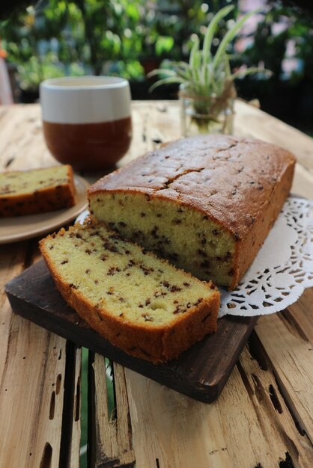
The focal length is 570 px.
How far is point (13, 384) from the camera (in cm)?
32.2
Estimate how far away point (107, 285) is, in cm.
35.3
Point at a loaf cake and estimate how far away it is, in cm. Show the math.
Location: (199, 202)
Edge pixels: (90, 211), (287, 194)
Apparent size = sqrt((287 - 90)^2 + (211 - 194)^2) = 198 px
Actual size: about 13.7 cm
Distance = focal length * actual size / apparent size = 570 * 13.7 / 198 = 39.4 cm
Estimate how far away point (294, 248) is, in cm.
40.8
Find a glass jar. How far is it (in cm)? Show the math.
Location: (206, 114)
Edge pixels: (181, 112), (233, 116)
Apparent size = sqrt((233 - 181)^2 + (116 - 112)^2) = 52 px
Actual size: about 5.6 cm
Distance = focal length * actual size / apparent size = 570 * 5.6 / 52 = 61.4 cm
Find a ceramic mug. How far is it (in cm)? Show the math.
Location: (87, 119)
Edge pixels: (63, 78), (112, 165)
Apparent size = sqrt((112 - 63)^2 + (165 - 78)^2) = 100 px
Actual size: about 9.2 cm
Distance = focal length * actual size / apparent size = 570 * 9.2 / 100 = 52.4 cm
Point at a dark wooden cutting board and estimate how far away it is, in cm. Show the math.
Location: (174, 374)
Edge pixels: (7, 294), (230, 370)
Apparent size = sqrt((230 - 7)^2 + (370 - 294)^2) = 236 px
Actual size: about 13.7 cm
Distance = focal length * actual size / apparent size = 570 * 13.7 / 236 = 33.1 cm
